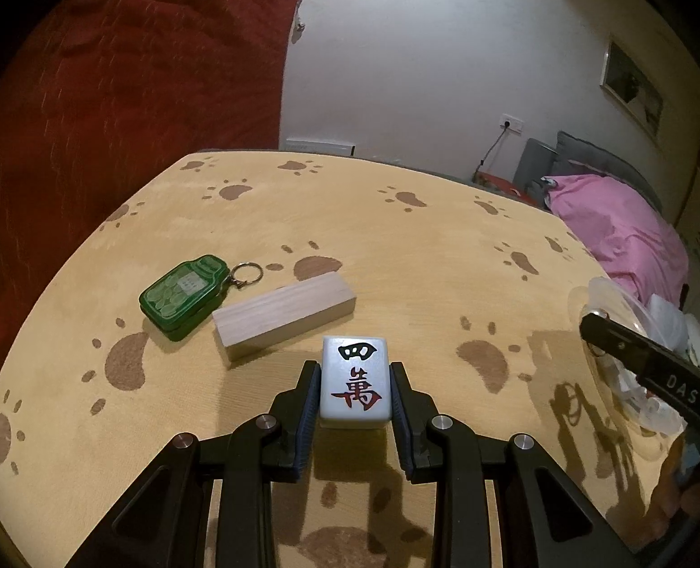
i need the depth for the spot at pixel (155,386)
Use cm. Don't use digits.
Twelve centimetres

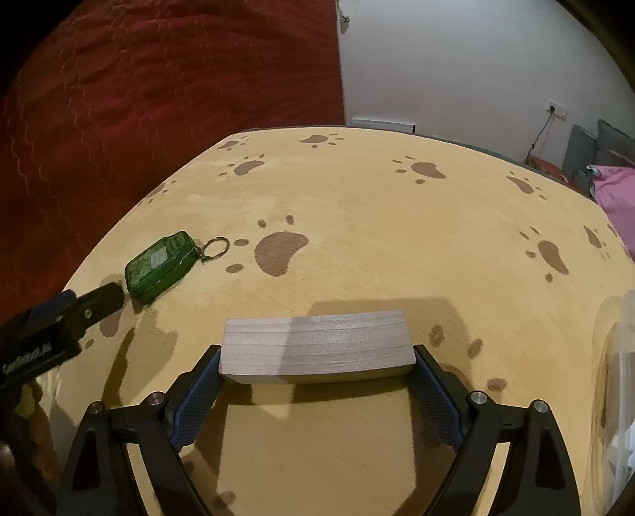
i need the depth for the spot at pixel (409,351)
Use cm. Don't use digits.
Ten centimetres

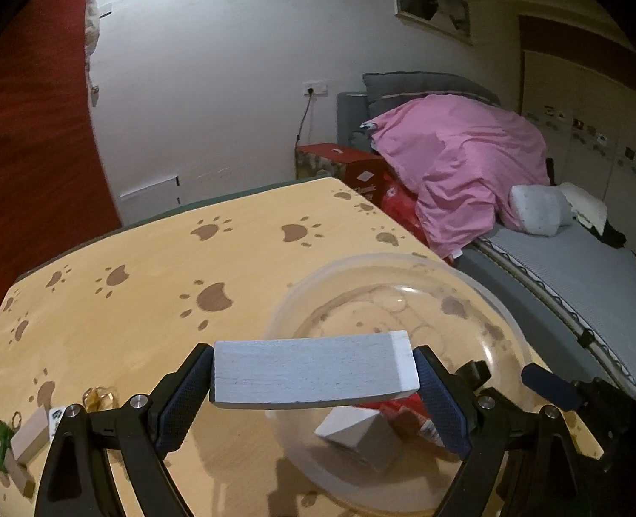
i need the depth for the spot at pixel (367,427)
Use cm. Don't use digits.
Thirteen centimetres

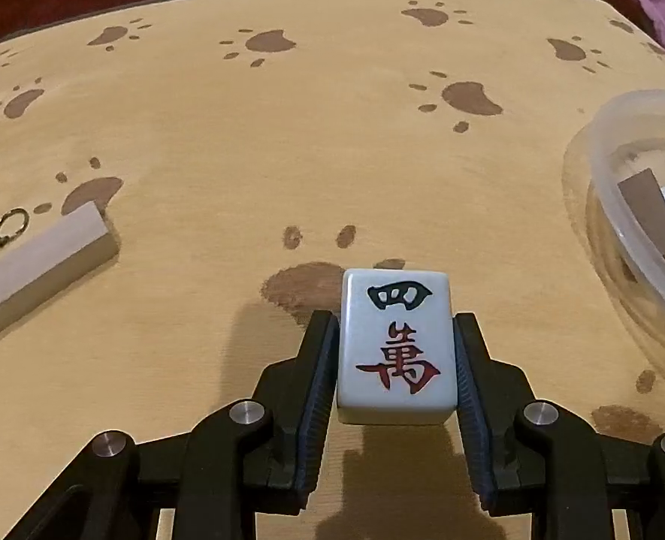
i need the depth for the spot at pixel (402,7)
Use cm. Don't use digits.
Thirty-seven centimetres

